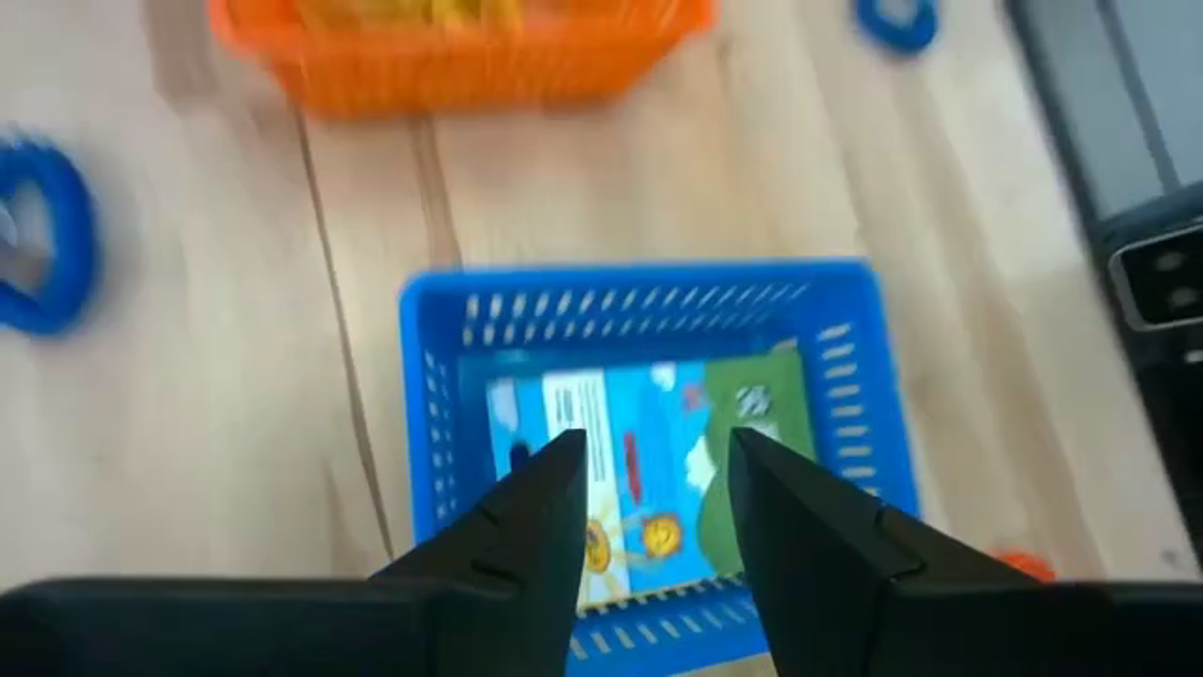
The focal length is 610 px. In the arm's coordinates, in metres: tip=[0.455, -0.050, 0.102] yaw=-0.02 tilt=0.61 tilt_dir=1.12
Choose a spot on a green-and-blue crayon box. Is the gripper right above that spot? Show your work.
Green-and-blue crayon box: at (641, 469)
Spot straight below the gripper: (549, 460)
Error right in the picture ~ 0.023 m
Error up in the picture ~ -0.003 m
Picture right, in the arm's axes = (cos(yaw), sin(yaw)) = (cos(-0.02), sin(-0.02)) = (1.000, -0.020)
Picture up, in the arm's axes = (-sin(yaw), cos(yaw)) = (0.020, 1.000)
Move = error right * picture right + error up * picture up = 0.023 * (1.000, -0.020) + (-0.003) * (0.020, 1.000) = (0.023, -0.003) m
New position = tip + move = (0.455, -0.050) + (0.023, -0.003) = (0.478, -0.053) m
Length of the move = sqrt(0.023**2 + (-0.003)**2) = 0.023 m
Lined up (within 0.02 m)? 0.023 >= 0.02, so no
